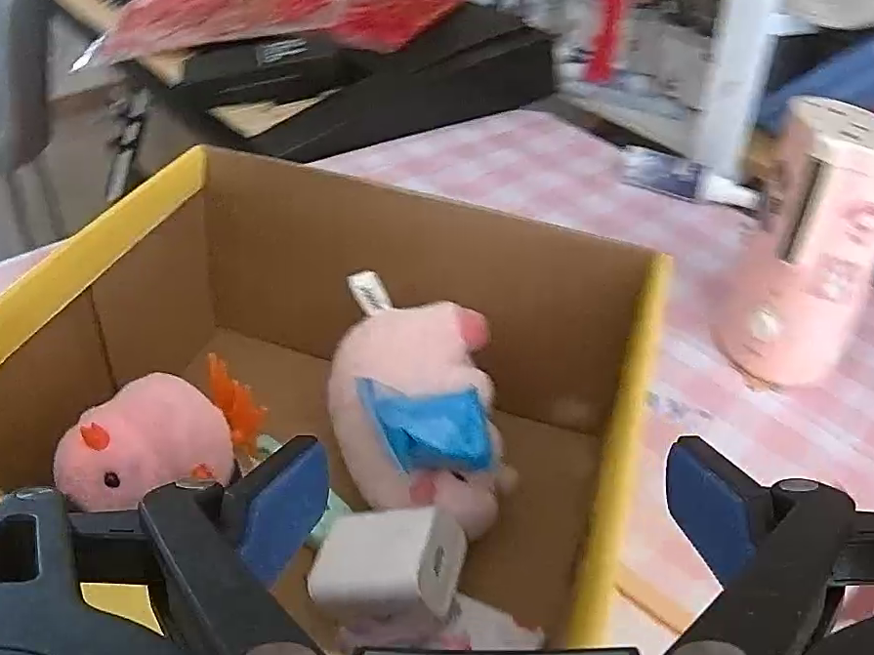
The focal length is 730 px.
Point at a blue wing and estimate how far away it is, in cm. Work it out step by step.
Pixel: (421, 408)
Edge pixels: (374, 425), (491, 425)
Apparent span = 491 − 374 = 117 px
Physical span ≈ 4.4 cm
Depth = focal length × physical span ÷ apparent span = 730 × 4.4 ÷ 117 = 27.5 cm
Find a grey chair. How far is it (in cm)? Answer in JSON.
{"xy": [1, 86], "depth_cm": 113.8}
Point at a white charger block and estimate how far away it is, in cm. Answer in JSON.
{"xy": [389, 559], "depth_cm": 24.1}
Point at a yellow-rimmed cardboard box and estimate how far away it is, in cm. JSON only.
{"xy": [29, 281], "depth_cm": 23.7}
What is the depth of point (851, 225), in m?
0.351
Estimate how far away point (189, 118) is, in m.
0.663
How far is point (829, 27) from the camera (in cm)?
58.1
